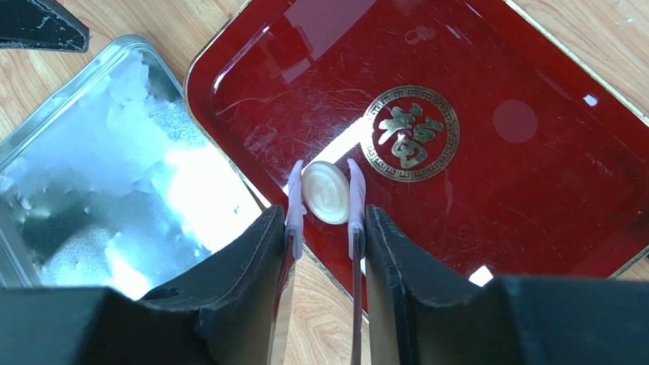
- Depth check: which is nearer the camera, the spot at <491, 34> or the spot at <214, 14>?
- The spot at <491, 34>.
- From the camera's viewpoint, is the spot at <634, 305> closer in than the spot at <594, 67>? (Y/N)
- Y.
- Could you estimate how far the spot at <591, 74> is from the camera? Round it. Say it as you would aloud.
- Nineteen centimetres.
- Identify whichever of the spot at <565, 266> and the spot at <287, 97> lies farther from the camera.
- The spot at <287, 97>.
